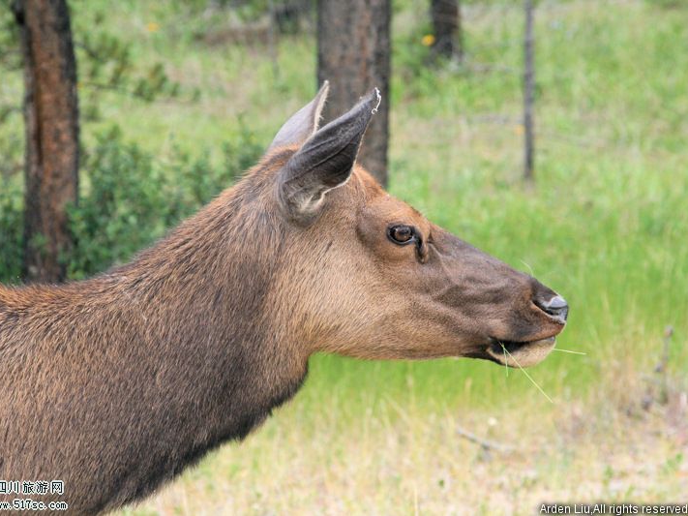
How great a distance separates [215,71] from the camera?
34897 mm

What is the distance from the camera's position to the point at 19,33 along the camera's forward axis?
14686 millimetres

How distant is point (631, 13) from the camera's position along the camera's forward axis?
3890cm

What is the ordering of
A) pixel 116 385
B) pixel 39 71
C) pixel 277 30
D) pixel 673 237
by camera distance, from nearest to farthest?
pixel 116 385
pixel 39 71
pixel 673 237
pixel 277 30

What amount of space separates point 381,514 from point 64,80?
4.25 m

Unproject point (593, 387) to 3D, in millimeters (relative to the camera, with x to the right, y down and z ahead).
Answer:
(1646, 855, 13882)

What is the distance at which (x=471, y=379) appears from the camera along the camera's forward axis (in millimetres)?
13863

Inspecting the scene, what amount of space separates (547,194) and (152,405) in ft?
57.7

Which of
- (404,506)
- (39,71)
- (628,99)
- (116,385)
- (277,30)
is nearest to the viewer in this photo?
(116,385)

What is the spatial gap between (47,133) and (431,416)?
10.4 ft

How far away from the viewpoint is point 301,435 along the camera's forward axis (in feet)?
43.3

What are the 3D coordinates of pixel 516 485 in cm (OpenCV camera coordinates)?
(98, 130, 1199)

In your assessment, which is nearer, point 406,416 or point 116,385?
point 116,385

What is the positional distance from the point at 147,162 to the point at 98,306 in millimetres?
9132

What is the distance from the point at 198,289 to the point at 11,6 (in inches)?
280

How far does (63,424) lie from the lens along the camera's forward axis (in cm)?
712

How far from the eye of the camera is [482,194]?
2499 cm

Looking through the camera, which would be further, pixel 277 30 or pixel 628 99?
pixel 277 30

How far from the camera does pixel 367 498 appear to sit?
11.6 m

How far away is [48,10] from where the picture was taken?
1371 centimetres

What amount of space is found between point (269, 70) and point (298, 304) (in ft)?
89.6

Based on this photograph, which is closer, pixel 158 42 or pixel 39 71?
pixel 39 71

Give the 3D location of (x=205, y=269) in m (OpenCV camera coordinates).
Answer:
(-0.50, 0.04, 7.60)
